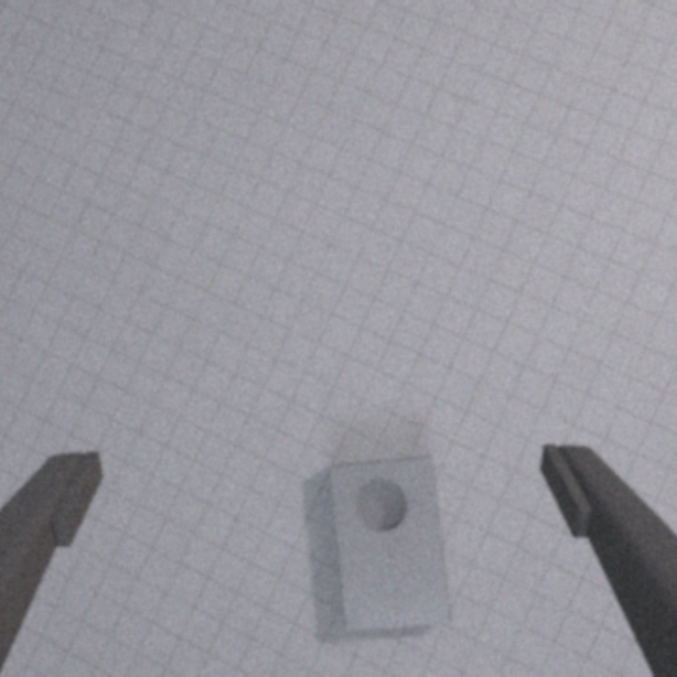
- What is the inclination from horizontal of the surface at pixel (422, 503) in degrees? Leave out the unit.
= 0
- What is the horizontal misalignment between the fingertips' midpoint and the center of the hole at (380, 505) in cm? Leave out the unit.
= 2.8
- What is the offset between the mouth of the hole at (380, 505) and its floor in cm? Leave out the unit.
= 1.0
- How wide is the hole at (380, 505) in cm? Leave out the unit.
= 2.0
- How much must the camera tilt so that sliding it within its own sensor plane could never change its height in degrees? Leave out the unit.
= 8
